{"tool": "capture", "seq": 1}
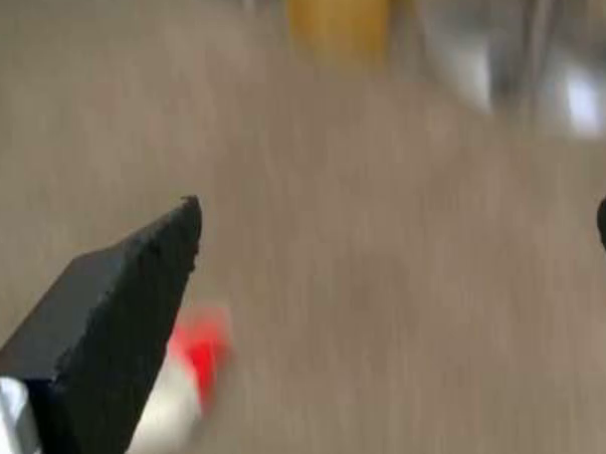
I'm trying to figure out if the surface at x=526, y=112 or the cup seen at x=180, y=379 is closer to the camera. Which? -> The cup seen at x=180, y=379.
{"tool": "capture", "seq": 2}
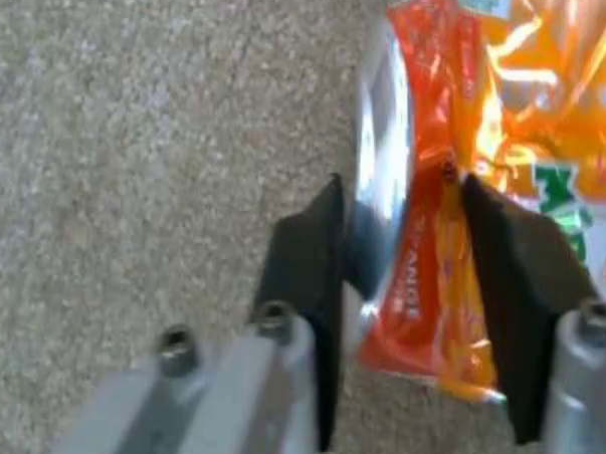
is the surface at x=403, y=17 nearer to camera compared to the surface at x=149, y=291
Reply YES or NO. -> YES.
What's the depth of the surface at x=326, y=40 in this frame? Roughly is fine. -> Approx. 0.18 m.
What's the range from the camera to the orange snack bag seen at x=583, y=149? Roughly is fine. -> Approx. 0.12 m.
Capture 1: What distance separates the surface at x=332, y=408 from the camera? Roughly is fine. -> Approx. 0.56 m.
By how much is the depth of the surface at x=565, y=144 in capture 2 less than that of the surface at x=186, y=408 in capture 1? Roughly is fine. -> 0.41 m.
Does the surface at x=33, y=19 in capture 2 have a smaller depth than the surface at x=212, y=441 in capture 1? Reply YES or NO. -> YES.
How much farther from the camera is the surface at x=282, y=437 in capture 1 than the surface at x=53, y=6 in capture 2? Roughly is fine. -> 0.33 m.
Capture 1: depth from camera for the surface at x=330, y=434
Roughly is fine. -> Approx. 0.54 m.
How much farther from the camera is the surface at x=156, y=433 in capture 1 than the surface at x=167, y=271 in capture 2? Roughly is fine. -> 0.34 m.
